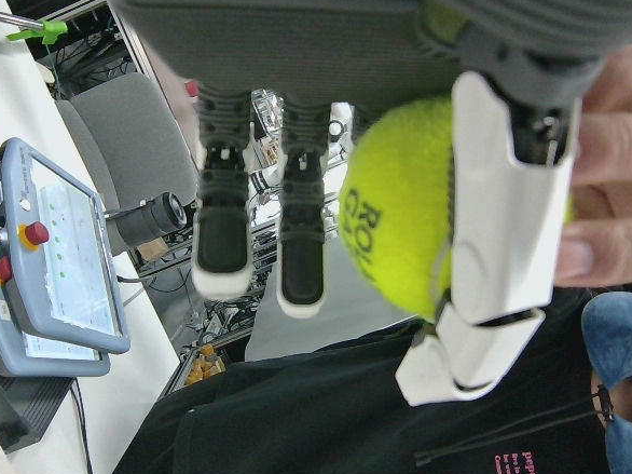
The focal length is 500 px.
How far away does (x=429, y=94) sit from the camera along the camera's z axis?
0.103m

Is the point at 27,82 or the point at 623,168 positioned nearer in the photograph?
the point at 623,168

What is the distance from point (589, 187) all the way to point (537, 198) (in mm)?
62

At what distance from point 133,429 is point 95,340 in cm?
28.1

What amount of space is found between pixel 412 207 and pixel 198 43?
0.051 m

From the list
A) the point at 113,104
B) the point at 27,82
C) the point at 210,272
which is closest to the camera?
the point at 210,272

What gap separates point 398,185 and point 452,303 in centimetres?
2.7

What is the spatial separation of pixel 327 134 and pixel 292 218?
1.34 inches

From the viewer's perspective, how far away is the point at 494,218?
0.077 m

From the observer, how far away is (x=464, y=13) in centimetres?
6.4

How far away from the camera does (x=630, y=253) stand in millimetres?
116

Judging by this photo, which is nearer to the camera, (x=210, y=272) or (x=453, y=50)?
(x=453, y=50)

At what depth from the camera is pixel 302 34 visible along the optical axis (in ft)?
0.268

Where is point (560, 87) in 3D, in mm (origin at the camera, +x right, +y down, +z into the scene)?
(33, -20, 67)

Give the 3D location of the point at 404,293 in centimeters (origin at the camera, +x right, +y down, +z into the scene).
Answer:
(2.0, 1.3, 11.2)

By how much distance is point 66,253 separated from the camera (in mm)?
615

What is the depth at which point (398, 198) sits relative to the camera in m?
0.104

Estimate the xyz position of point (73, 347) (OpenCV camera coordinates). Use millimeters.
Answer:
(-290, 132, 600)

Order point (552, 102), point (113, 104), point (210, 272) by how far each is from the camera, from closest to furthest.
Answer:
point (552, 102)
point (210, 272)
point (113, 104)

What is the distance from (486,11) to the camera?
0.061m

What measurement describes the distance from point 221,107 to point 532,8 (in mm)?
108

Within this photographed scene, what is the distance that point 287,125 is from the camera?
18.0 centimetres

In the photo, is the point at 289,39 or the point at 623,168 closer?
the point at 289,39
